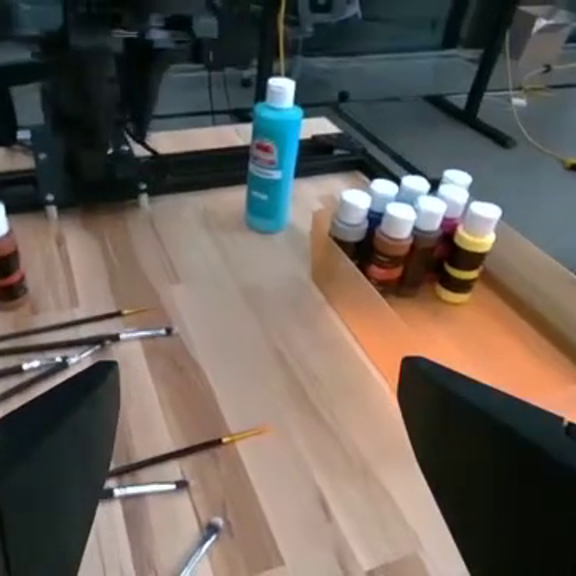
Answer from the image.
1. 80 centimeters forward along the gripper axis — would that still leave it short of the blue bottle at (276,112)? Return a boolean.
False
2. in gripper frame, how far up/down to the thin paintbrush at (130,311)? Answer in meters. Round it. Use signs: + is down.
0.13
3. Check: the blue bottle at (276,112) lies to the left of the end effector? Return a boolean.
False
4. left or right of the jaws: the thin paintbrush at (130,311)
left
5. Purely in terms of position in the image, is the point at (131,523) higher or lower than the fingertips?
Lower
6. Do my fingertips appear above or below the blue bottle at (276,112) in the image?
Below
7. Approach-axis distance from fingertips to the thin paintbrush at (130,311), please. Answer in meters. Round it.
0.35
